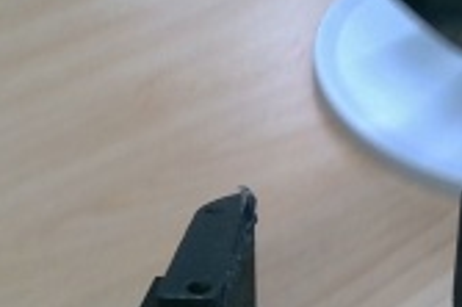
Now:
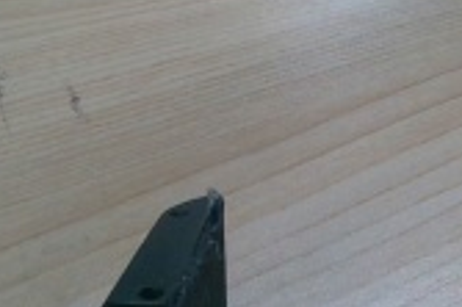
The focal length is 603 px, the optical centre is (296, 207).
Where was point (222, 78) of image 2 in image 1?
out of view
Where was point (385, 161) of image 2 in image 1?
out of view
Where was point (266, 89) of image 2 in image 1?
out of view
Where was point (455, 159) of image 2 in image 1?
out of view
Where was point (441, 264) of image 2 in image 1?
out of view
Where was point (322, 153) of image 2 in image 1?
out of view
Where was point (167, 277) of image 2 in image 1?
on the gripper
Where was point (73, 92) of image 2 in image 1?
out of view
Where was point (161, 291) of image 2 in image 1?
on the gripper
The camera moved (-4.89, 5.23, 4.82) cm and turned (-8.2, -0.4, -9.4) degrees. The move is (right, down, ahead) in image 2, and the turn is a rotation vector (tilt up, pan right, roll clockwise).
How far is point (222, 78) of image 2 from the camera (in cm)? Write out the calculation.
Same point in image 1: out of view, so can't triangulate
Estimated depth ≈ 19.7 cm
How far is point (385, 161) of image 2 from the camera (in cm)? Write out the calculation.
Same point in image 1: out of view, so can't triangulate
Estimated depth ≈ 18.5 cm
